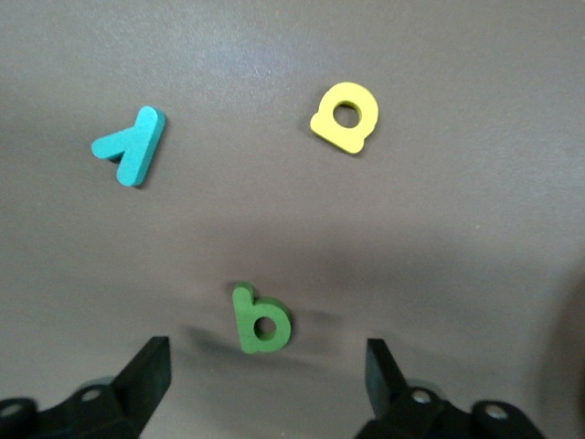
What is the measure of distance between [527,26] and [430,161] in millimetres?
66

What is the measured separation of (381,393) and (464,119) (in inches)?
4.55

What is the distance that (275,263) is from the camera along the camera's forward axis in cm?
16.3

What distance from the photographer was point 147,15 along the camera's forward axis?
0.15m

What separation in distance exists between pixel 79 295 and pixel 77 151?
2.68 inches

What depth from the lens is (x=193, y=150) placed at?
6.13 inches

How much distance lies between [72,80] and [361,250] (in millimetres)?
147

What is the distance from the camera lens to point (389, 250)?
16.0cm

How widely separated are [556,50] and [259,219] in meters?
0.14

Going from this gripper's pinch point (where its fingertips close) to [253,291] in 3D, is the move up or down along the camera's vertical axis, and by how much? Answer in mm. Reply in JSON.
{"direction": "up", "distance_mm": 27}

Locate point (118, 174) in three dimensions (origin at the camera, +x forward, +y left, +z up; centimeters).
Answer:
(15.1, 7.6, 2.0)

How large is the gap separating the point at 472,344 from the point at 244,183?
0.13 metres

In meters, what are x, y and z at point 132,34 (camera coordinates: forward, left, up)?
(0.149, 0.069, 0.079)

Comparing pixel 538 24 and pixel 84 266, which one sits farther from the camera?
pixel 84 266

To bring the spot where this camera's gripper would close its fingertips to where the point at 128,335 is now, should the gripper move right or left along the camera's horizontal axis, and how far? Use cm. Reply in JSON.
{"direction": "left", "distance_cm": 7.0}

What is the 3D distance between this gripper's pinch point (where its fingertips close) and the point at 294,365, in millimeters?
16

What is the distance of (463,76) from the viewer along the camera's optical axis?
14.8 cm

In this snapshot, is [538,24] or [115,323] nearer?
[538,24]

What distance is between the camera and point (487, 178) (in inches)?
6.07

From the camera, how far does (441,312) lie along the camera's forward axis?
16.4 centimetres

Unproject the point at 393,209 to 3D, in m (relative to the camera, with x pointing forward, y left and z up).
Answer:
(0.158, -0.044, 0.005)

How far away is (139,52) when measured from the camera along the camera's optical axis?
0.491ft

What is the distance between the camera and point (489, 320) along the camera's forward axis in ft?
0.54

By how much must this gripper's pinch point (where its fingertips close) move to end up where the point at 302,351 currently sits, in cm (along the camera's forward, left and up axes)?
(0.6, -1.4, -0.3)
